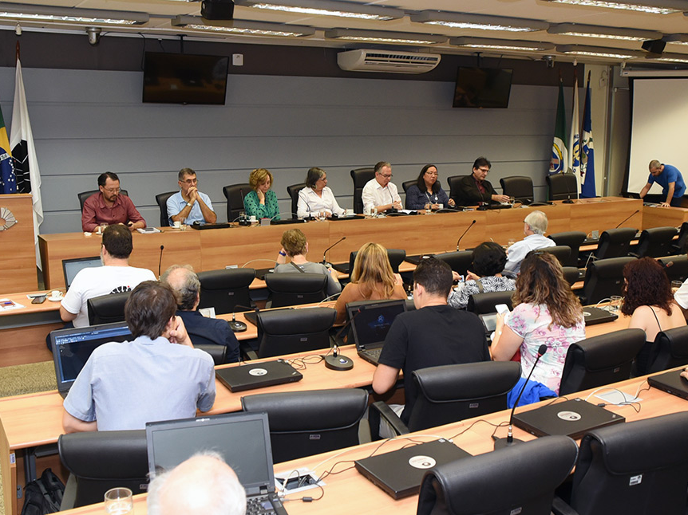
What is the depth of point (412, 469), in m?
2.256
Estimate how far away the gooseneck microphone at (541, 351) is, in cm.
244.1
